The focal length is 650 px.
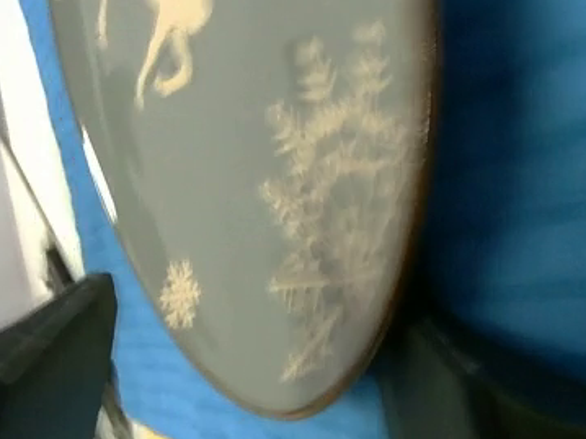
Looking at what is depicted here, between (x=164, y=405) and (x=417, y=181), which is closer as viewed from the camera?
(x=417, y=181)

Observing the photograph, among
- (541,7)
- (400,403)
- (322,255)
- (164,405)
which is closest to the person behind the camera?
(541,7)

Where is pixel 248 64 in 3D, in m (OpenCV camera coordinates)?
(-0.011, -0.039, 0.160)

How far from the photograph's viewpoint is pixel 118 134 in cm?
24.9

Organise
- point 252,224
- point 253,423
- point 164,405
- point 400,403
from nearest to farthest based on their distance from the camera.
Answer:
point 400,403 → point 252,224 → point 253,423 → point 164,405

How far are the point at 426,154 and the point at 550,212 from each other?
2.2 cm

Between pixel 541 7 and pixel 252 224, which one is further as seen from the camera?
pixel 252 224

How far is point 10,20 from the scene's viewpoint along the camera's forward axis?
43.1cm

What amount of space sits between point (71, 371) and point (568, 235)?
3.43 inches

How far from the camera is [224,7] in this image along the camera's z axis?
0.16 metres

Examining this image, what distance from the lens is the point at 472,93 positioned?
4.60 inches

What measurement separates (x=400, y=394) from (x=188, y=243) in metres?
0.12

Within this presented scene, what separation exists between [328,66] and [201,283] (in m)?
0.10

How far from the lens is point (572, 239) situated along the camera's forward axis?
10.8 centimetres

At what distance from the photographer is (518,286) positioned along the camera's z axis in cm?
11.9

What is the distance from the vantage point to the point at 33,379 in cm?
9.2

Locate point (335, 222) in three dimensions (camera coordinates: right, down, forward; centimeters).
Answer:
(0.9, 0.1, 14.3)

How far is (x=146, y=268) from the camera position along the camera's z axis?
24.9cm

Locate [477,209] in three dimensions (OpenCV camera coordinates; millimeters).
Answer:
(34, -2, 123)

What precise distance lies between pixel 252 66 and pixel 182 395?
170mm

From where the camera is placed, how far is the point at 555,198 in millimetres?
108

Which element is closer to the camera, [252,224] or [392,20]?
[392,20]
